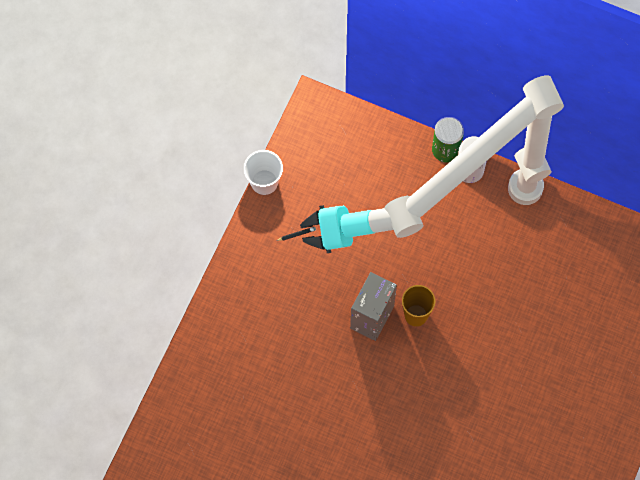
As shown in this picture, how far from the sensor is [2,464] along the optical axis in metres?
4.733

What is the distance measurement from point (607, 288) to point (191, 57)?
5.594 ft

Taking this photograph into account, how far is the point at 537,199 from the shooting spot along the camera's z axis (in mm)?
3976

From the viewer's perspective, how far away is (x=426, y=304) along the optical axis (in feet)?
12.708

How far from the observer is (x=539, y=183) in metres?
3.968

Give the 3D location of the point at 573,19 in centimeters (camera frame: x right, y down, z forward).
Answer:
(57.1, -49.6, 392.4)

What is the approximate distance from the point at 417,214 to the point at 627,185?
123.0 centimetres

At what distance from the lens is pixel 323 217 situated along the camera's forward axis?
3.637 meters

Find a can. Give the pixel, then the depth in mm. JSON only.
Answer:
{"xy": [447, 139], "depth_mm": 3910}

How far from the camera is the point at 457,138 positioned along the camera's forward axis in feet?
12.830

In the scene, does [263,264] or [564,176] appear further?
[564,176]

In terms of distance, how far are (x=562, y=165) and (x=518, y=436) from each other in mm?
1094

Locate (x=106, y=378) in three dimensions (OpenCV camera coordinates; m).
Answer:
(-0.589, 0.382, 4.809)

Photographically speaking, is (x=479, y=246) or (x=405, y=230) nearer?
(x=405, y=230)

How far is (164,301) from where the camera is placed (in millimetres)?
4881

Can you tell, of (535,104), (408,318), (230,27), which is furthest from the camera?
(230,27)

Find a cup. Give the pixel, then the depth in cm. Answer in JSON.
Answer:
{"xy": [417, 304], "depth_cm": 390.2}

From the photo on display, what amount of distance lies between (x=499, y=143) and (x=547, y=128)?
15.4 cm

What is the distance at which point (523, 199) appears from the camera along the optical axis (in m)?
3.958
